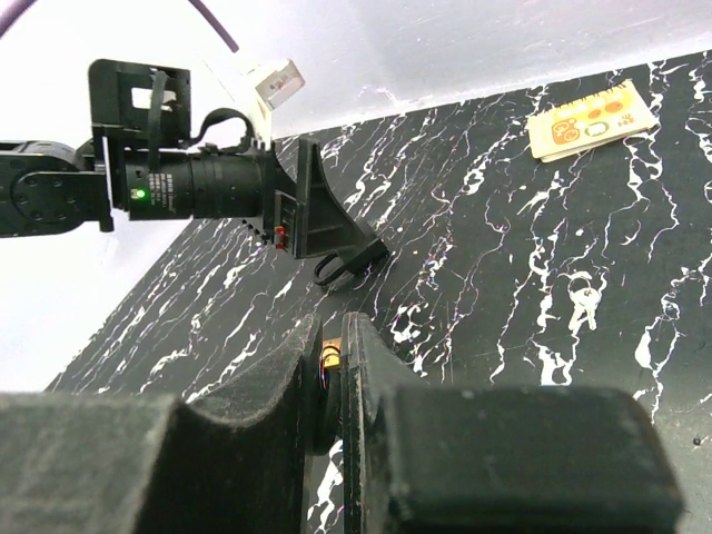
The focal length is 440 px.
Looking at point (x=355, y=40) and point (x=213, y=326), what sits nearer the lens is point (x=213, y=326).
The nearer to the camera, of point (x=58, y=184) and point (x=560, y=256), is point (x=58, y=184).
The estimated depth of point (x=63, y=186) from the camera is 299 millimetres.
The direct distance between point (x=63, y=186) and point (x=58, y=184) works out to 3 millimetres.
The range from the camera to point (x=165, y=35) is 801 millimetres.
